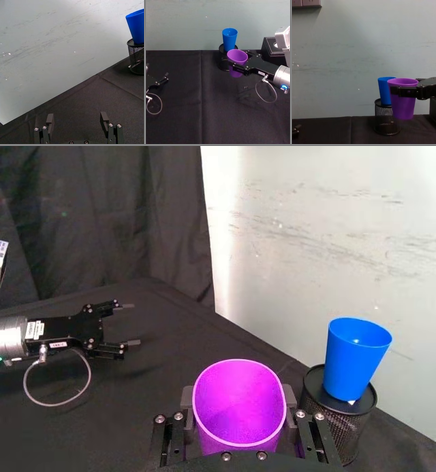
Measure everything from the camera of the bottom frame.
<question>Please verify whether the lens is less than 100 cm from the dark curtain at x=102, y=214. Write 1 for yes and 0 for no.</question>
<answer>1</answer>
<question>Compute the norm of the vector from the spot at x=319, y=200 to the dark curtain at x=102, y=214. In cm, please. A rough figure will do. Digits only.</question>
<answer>60</answer>
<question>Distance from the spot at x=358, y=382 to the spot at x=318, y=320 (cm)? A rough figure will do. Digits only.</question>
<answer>52</answer>
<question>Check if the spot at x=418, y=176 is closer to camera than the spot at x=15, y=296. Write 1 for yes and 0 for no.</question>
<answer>1</answer>
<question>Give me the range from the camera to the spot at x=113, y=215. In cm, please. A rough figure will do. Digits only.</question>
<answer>79</answer>
